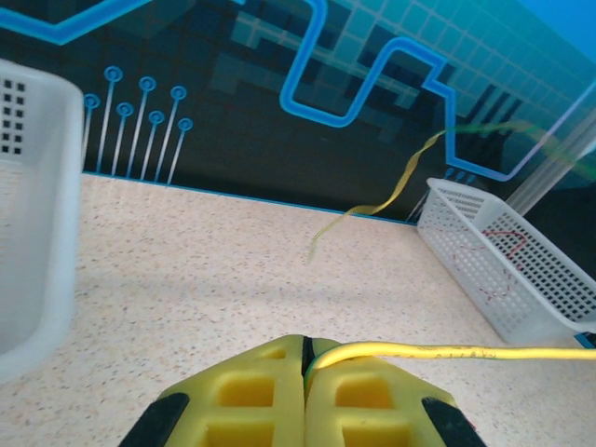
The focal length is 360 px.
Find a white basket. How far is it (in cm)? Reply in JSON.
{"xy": [535, 295], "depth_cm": 50.3}
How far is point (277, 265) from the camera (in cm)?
47.4
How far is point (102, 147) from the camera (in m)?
0.458
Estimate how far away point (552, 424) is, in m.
0.472
